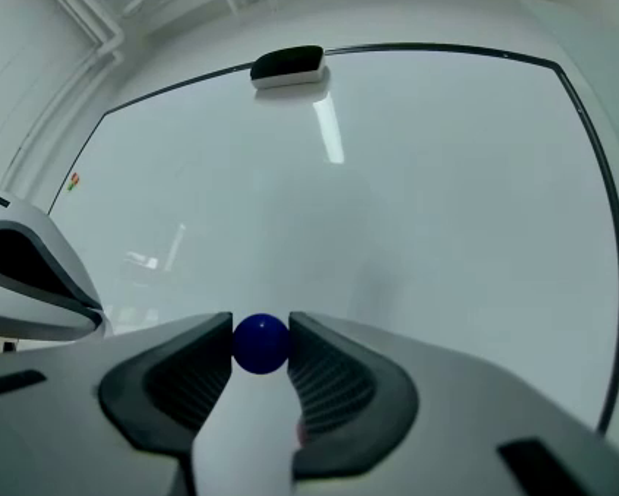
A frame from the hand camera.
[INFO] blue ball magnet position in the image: 262,343
